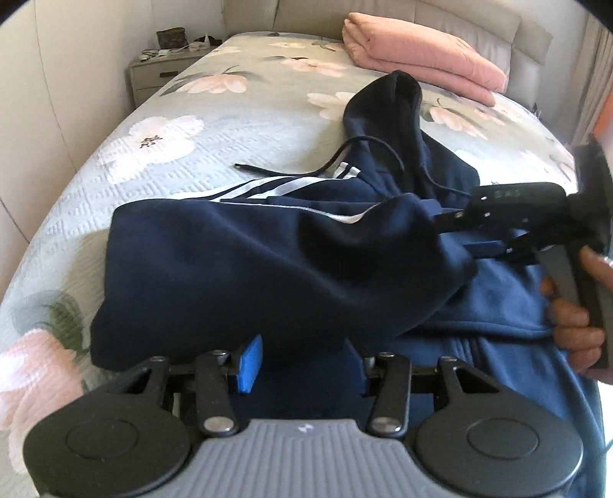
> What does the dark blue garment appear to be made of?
Fabric
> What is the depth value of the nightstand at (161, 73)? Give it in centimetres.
104.1 cm
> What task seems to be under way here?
Folding a garment
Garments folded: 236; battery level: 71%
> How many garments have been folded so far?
236 garments
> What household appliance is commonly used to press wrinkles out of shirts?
An iron
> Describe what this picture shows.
A dark navy hooded garment with white stripes is being handled by grippers on a bed with a floral cover, with a folded pink blanket and a nightstand in the background.
